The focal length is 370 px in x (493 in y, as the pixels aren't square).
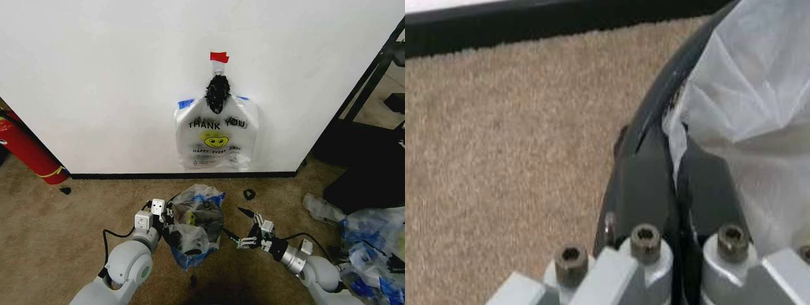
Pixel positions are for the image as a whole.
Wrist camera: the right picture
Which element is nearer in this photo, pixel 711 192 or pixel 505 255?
pixel 711 192

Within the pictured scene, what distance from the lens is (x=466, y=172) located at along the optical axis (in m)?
0.414

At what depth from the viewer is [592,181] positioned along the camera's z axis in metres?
0.408

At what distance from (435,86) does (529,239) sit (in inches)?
7.37

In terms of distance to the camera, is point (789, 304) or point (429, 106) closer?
point (789, 304)

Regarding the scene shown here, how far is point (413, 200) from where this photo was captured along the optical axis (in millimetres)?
403

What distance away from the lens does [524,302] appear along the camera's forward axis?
7.6 centimetres

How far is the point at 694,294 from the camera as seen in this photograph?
9.6cm

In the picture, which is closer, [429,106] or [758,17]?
[758,17]

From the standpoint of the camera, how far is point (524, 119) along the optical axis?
0.436 metres

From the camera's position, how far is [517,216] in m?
0.395

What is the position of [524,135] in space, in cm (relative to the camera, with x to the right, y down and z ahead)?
(-9.3, -1.5, 42.9)

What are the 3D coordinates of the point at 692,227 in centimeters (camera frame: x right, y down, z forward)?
(2.3, 1.5, 9.6)

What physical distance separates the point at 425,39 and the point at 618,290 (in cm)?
43.6

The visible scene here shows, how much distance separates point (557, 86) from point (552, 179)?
92 mm

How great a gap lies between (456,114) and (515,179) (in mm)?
98

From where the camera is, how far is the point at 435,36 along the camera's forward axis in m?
0.437
